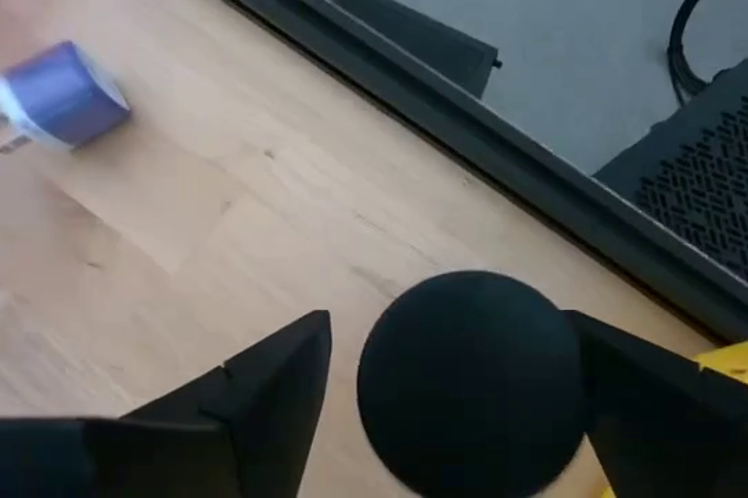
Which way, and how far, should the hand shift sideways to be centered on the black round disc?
right by 0.2 centimetres
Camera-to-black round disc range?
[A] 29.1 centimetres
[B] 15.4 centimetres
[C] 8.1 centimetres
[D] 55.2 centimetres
C
